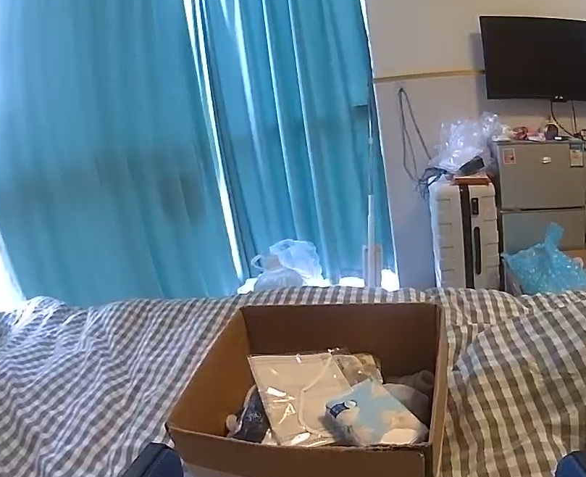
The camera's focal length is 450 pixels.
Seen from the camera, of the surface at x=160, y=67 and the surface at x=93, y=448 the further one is the surface at x=160, y=67.
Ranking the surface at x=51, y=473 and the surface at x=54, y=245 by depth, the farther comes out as the surface at x=54, y=245.
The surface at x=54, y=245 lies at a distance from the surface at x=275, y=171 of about 1.36 m.
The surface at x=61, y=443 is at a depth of 0.46 m.
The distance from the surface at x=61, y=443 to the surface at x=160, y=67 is 1.95 m.
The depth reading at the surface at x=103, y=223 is 1.64 m.
